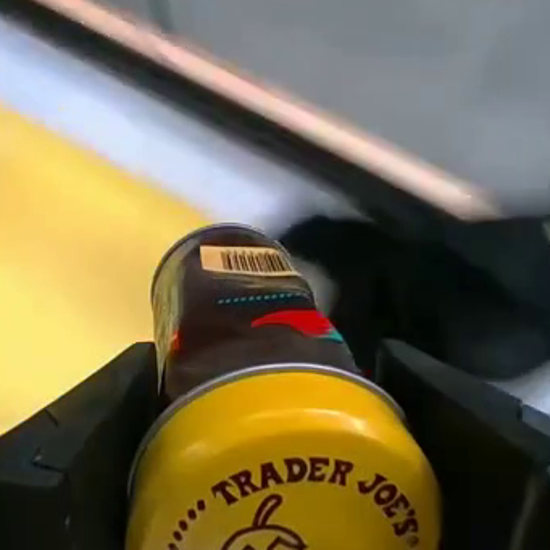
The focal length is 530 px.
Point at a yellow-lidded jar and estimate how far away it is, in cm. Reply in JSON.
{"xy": [283, 476], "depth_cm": 7.3}
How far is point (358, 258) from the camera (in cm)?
31.2
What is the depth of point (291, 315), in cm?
10.5
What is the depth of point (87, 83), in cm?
38.2
